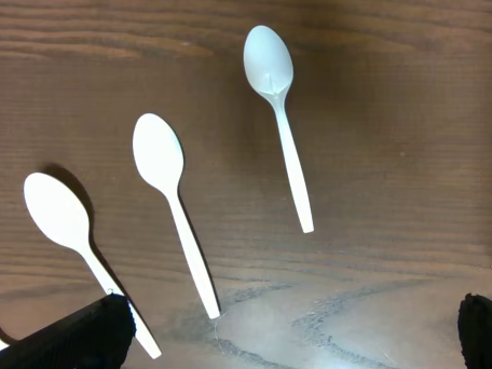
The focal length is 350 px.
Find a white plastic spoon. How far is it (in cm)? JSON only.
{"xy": [54, 205], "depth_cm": 26.8}
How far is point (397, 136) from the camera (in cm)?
27.5
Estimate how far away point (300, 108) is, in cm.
27.7
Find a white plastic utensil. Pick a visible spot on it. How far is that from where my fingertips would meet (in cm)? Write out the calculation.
Where the fingertips would meet: pixel (287, 315), depth: about 9.5 cm
White plastic utensil: pixel (264, 56), depth: about 27.6 cm
Ahead = object depth - fingertip depth = 27.6 - 9.5 = 18.1 cm
Right of the fingertips: about -1.9 cm
Down from the fingertips: about -14.0 cm
Total distance = sqrt(ahead^2 + right^2 + down^2) = sqrt(18.1^2 + (-1.9)^2 + (-14.0)^2) = 23.0 cm
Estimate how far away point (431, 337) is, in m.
0.27
